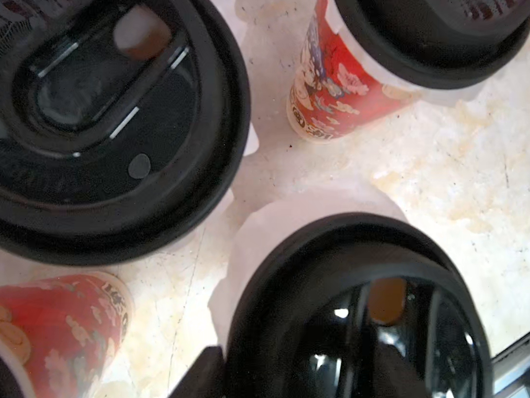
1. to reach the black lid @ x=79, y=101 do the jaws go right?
No.
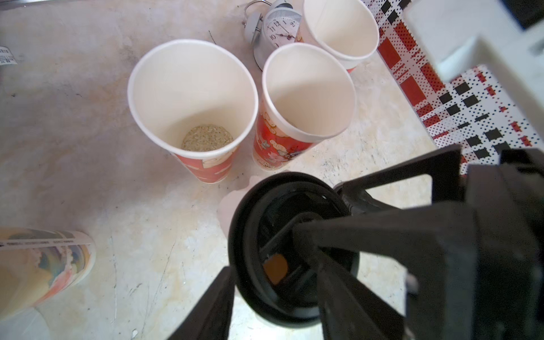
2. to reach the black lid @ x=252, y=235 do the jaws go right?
No.
